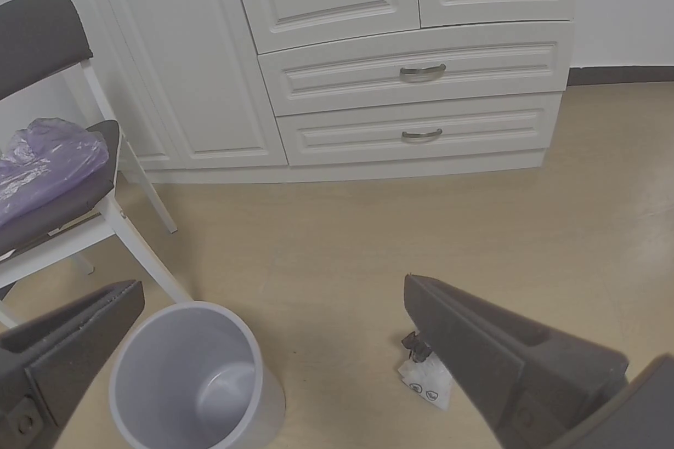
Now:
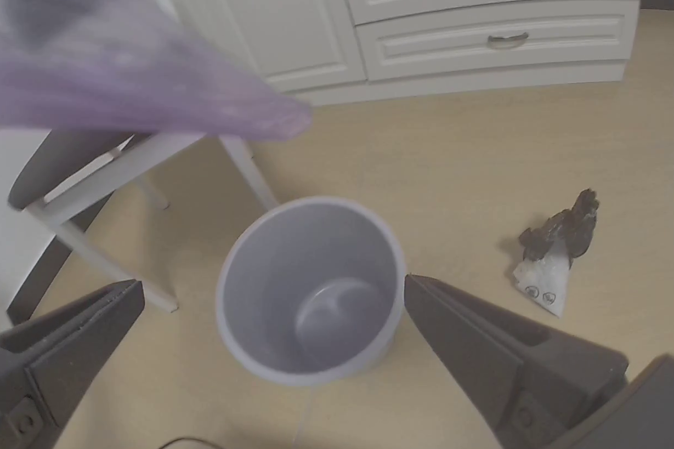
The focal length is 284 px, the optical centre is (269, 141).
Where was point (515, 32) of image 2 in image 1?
[429, 128]
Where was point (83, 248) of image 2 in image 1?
[1, 315]
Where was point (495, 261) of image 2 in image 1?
[386, 354]
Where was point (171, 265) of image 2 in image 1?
hidden
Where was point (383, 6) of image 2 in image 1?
[302, 101]
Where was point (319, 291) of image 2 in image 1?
[219, 374]
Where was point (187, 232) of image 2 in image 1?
hidden
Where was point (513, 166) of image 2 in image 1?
[416, 260]
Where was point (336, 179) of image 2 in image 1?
[248, 263]
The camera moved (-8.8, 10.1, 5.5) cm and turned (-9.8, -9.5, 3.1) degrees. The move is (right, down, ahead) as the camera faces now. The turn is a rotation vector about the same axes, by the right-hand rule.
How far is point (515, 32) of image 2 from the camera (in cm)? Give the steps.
Same point in image 1: (429, 128)
Lens distortion: too large to triangulate
Depth ≈ 54.7 cm
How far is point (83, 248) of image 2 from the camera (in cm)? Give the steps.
Same point in image 1: (1, 315)
Lens distortion: too large to triangulate
Depth ≈ 43.6 cm
